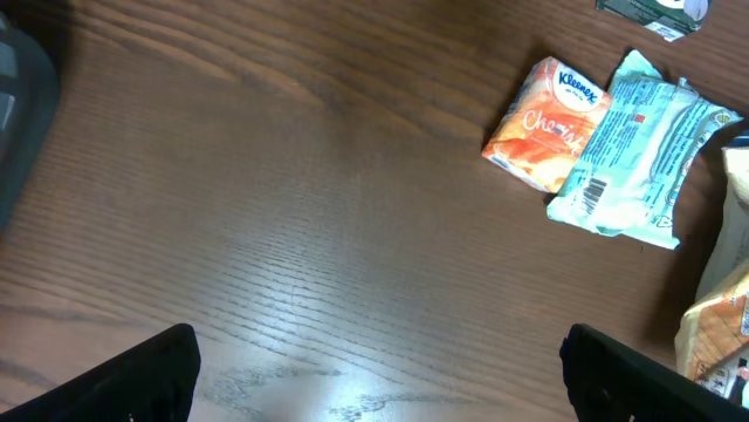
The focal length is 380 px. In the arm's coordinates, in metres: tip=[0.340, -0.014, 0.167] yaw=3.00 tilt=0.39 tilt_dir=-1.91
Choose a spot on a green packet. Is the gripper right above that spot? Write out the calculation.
Green packet: pixel (614, 199)
Where the gripper would land: (354, 242)
Gap right in the picture ~ 0.169 m
Gap up in the picture ~ 0.032 m
Picture right, in the arm's axes = (cos(yaw), sin(yaw)) = (cos(3.00), sin(3.00)) = (-0.990, 0.141)
Picture up, in the arm's axes = (-sin(yaw), cos(yaw)) = (-0.141, -0.990)
Move = gap right * picture right + gap up * picture up = 0.169 * (-0.990, 0.141) + 0.032 * (-0.141, -0.990) = (-0.172, -0.008) m
Goal = tip + move = (0.340, -0.014) + (-0.172, -0.008) = (0.168, -0.022) m
Length of the move = sqrt((-0.172)**2 + (-0.008)**2) = 0.172 m
Lined up (within 0.02 m)? 0.172 >= 0.02, so no
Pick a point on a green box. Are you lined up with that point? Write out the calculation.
Green box: pixel (672, 18)
Where the gripper would land: (354, 242)
Gap right in the picture ~ 0.208 m
Gap up in the picture ~ 0.152 m
Picture right, in the arm's axes = (cos(yaw), sin(yaw)) = (cos(3.00), sin(3.00)) = (-0.990, 0.141)
Picture up, in the arm's axes = (-sin(yaw), cos(yaw)) = (-0.141, -0.990)
Move = gap right * picture right + gap up * picture up = 0.208 * (-0.990, 0.141) + 0.152 * (-0.141, -0.990) = (-0.227, -0.121) m
Goal = tip + move = (0.340, -0.014) + (-0.227, -0.121) = (0.113, -0.135) m
Length of the move = sqrt((-0.227)**2 + (-0.121)**2) = 0.257 m
Lined up (within 0.02 m)? 0.257 >= 0.02, so no
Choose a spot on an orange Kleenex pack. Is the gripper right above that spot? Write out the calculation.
Orange Kleenex pack: pixel (557, 111)
Where the gripper would land: (354, 242)
Gap right in the picture ~ 0.127 m
Gap up in the picture ~ 0.088 m
Picture right, in the arm's axes = (cos(yaw), sin(yaw)) = (cos(3.00), sin(3.00)) = (-0.990, 0.141)
Picture up, in the arm's axes = (-sin(yaw), cos(yaw)) = (-0.141, -0.990)
Move = gap right * picture right + gap up * picture up = 0.127 * (-0.990, 0.141) + 0.088 * (-0.141, -0.990) = (-0.138, -0.069) m
Goal = tip + move = (0.340, -0.014) + (-0.138, -0.069) = (0.202, -0.083) m
Length of the move = sqrt((-0.138)**2 + (-0.069)**2) = 0.154 m
Lined up (within 0.02 m)? 0.154 >= 0.02, so no
